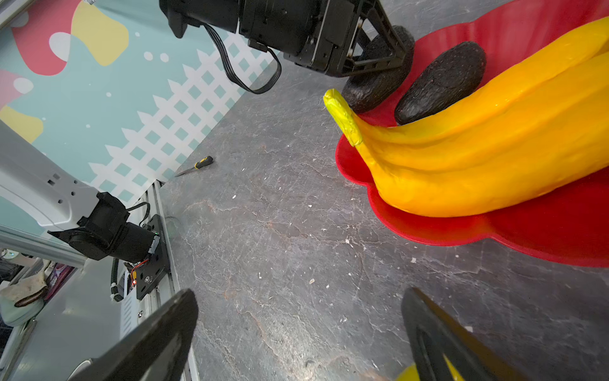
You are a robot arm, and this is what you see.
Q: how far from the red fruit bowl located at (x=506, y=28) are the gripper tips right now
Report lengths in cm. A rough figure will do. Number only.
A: 31
